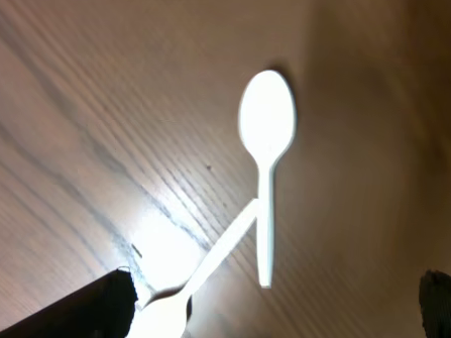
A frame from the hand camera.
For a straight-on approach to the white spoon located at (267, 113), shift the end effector 0.005 m to the left and 0.006 m up.
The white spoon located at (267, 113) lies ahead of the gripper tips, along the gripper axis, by 0.161 m.
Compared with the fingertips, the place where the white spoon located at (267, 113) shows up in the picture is higher.
